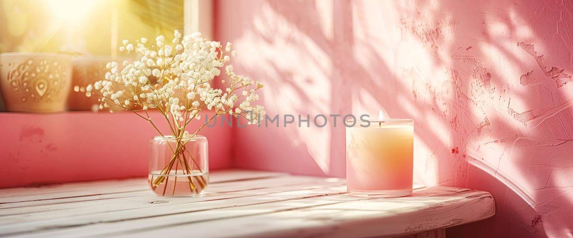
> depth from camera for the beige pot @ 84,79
121.1 cm
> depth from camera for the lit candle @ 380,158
97.9 cm
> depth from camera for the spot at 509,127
98.5 cm
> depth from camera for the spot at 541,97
95.8 cm
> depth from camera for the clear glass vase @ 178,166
102.4 cm
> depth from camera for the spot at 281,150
128.9 cm
